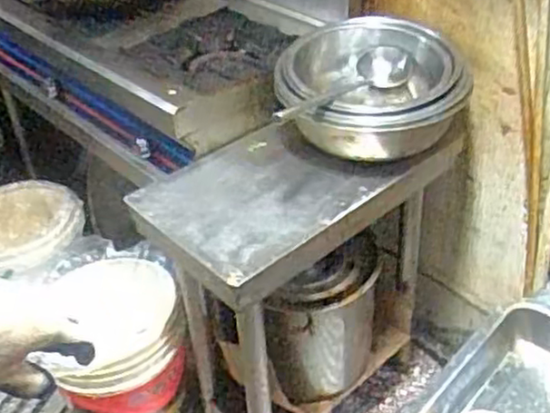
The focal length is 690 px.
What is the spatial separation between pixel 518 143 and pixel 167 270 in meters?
0.785

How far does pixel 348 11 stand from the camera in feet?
5.074

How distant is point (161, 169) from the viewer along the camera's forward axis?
1414 mm

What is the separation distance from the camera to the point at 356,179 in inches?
48.36

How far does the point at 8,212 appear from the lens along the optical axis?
1856 millimetres

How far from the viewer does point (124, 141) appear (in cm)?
146.5

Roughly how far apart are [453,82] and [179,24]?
637 mm

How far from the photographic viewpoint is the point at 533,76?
1.250 metres

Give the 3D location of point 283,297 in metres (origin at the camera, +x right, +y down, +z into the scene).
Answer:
(0.018, 0.172, 1.335)

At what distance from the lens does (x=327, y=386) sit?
158.3cm

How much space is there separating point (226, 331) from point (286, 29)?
67.6 cm

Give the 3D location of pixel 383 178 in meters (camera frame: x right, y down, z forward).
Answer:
(0.195, -0.051, 1.226)

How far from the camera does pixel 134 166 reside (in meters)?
1.479

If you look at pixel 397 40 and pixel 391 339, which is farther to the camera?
pixel 391 339

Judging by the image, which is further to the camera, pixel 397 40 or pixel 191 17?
pixel 191 17

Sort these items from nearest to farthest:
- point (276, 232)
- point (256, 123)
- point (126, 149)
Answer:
1. point (276, 232)
2. point (256, 123)
3. point (126, 149)

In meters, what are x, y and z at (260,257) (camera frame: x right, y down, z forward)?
(-0.021, 0.077, 1.068)

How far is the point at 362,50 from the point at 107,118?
1.825ft

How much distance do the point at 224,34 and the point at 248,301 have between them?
668 millimetres

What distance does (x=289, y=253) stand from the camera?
1.086m

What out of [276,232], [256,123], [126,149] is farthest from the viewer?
[126,149]

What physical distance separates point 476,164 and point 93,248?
85.3cm

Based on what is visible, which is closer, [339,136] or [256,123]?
[339,136]
